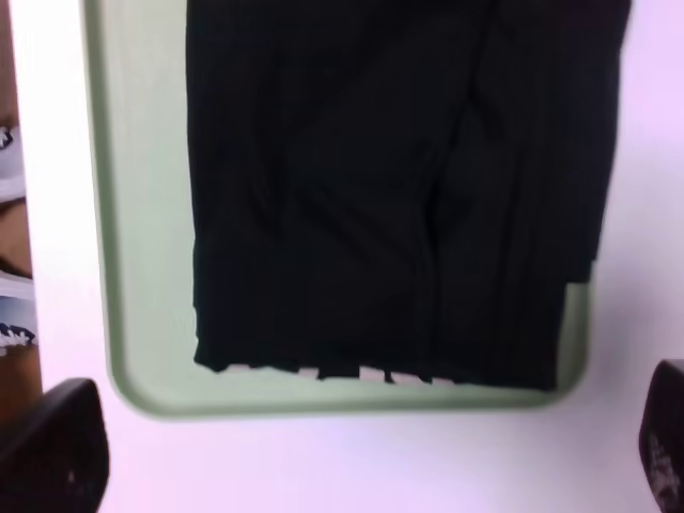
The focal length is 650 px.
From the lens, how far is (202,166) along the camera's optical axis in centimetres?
34.9

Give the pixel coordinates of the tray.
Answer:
(140, 214)

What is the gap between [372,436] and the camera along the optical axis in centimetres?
38.5

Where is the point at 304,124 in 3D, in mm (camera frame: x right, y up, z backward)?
(-20, 69, -349)

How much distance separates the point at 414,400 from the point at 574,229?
13.3cm

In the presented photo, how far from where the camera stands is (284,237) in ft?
1.159

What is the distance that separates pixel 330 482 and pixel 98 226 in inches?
7.85

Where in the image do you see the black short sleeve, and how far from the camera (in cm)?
[395,182], 35.3 cm

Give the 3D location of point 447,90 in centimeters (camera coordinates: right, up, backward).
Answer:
(5.6, 8.6, -34.5)

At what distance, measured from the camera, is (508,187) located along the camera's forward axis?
1.170 feet

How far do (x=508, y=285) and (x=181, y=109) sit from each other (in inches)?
8.03

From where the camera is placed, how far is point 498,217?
1.176 ft

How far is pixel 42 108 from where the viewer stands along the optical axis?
351mm

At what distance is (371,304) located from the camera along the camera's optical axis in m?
0.359

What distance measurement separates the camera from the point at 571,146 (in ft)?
1.173

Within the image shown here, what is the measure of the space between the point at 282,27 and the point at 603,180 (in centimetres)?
19.4
